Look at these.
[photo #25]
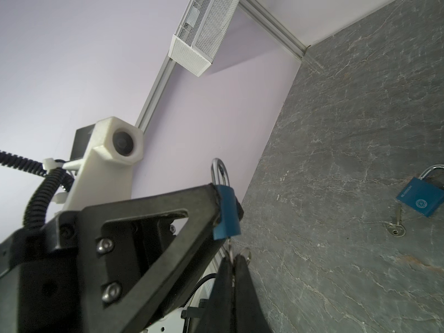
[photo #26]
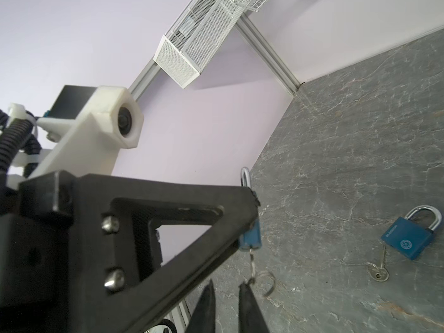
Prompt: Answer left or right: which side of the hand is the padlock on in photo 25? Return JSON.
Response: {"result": "right"}

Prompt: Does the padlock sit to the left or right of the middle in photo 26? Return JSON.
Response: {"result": "right"}

